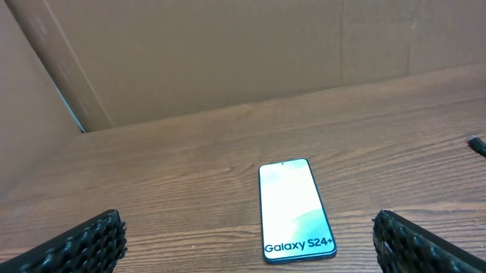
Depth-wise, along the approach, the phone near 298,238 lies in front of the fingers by 11.3 centimetres.
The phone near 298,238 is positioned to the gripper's right.
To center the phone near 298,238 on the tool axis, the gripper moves 5.7 centimetres to the right and 13.6 centimetres down.
